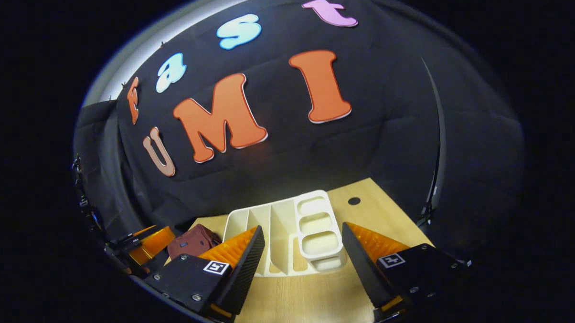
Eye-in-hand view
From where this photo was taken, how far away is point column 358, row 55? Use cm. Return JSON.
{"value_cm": 38.0}
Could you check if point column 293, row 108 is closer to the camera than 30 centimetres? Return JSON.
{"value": false}
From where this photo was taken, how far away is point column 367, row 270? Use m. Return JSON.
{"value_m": 0.064}
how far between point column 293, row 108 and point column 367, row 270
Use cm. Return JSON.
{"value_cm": 51.5}
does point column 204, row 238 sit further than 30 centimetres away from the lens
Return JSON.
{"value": true}
